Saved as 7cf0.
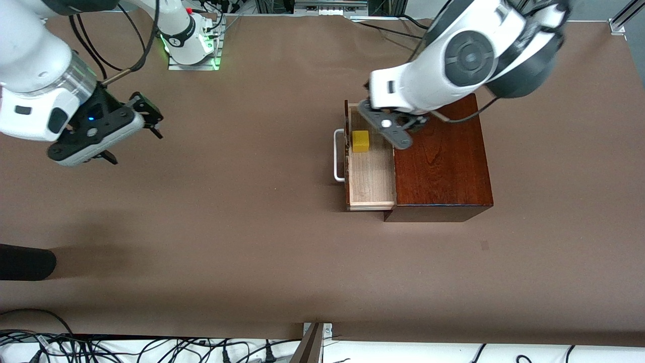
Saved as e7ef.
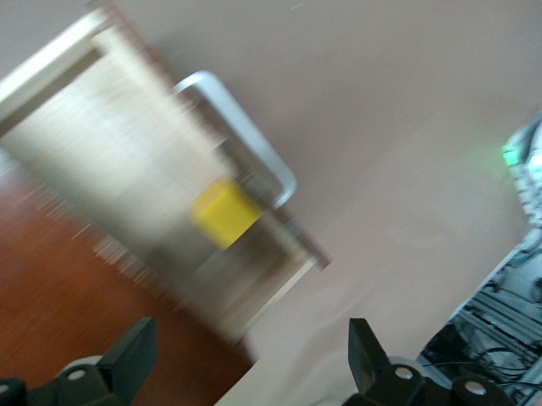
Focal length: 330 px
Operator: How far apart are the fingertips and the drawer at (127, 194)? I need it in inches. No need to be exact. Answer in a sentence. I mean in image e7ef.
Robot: The drawer at (127, 194) is 10 inches away.
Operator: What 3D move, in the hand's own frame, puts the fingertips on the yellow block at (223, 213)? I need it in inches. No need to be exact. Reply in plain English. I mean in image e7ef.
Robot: 2 inches to the left, 1 inch up and 8 inches forward, relative to the hand.
